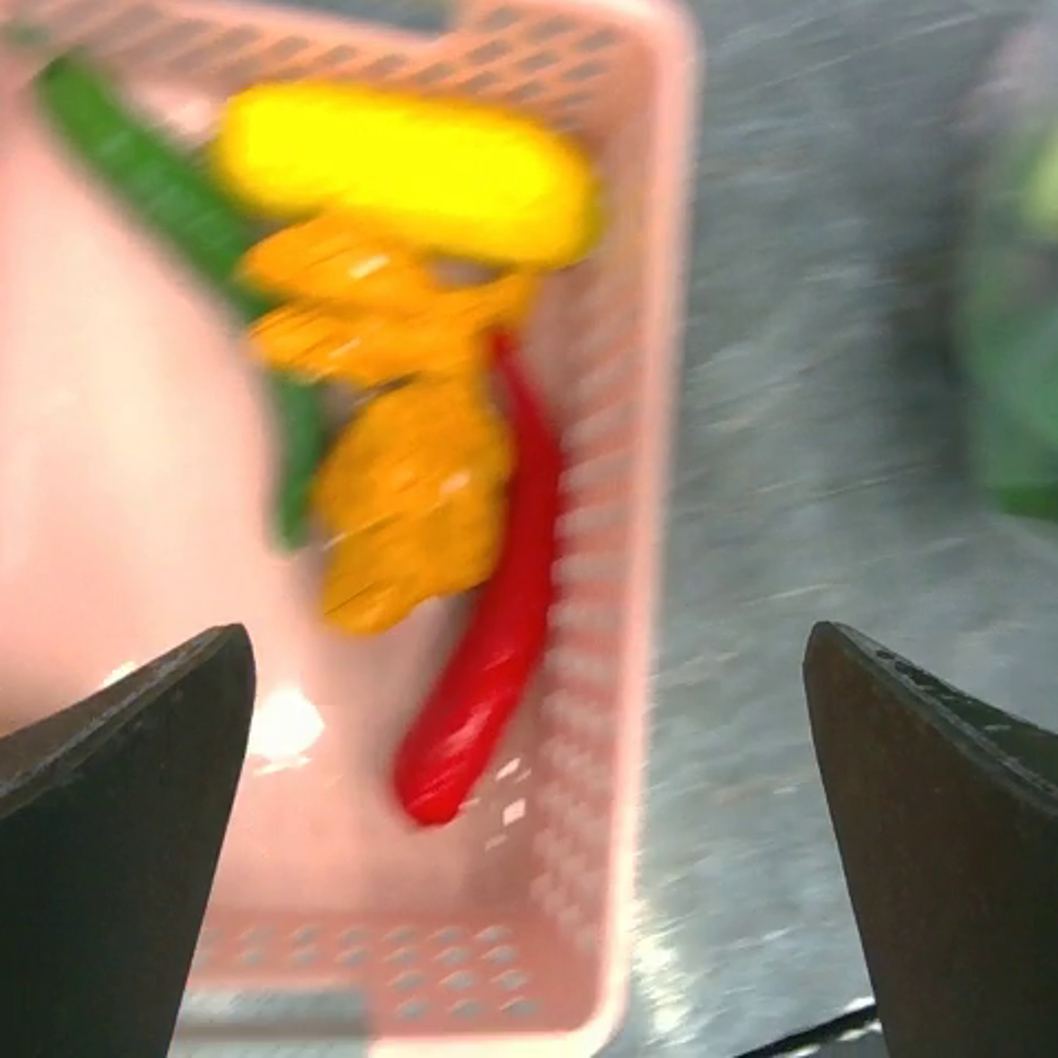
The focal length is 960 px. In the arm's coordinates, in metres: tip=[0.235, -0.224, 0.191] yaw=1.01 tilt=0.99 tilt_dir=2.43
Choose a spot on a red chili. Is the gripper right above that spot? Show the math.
Red chili: at (452, 737)
Spot straight below the gripper: (420, 633)
Gap right in the picture ≈ 0.009 m
Gap up in the picture ≈ -0.032 m
Picture right, in the arm's axes = (cos(yaw), sin(yaw)) = (cos(1.01), sin(1.01)) = (0.532, 0.847)
Picture up, in the arm's axes = (-sin(yaw), cos(yaw)) = (-0.847, 0.532)
Move = gap right × picture right + gap up × picture up = 0.009 × (0.532, 0.847) + (-0.032) × (-0.847, 0.532) = (0.032, -0.009) m
Goal = tip + move = (0.235, -0.224) + (0.032, -0.009) = (0.267, -0.233) m
Length of the move = √(0.032² + (-0.009)²) = 0.033 m
Lined up (within 0.02 m)? 0.033 ≥ 0.02, so no
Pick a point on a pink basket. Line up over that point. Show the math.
Pink basket: at (16, 530)
Spot straight below the gripper: (420, 633)
Gap right in the picture ≈ -0.126 m
Gap up in the picture ≈ 0.033 m
Picture right, in the arm's axes = (cos(yaw), sin(yaw)) = (cos(1.01), sin(1.01)) = (0.532, 0.847)
Picture up, in the arm's axes = (-sin(yaw), cos(yaw)) = (-0.847, 0.532)
Move = gap right × picture right + gap up × picture up = -0.126 × (0.532, 0.847) + 0.033 × (-0.847, 0.532) = (-0.095, -0.089) m
Goal = tip + move = (0.235, -0.224) + (-0.095, -0.089) = (0.140, -0.313) m
Length of the move = √((-0.095)² + (-0.089)²) = 0.130 m
Lined up to begin with (within 0.02 m)? 0.130 ≥ 0.02, so no
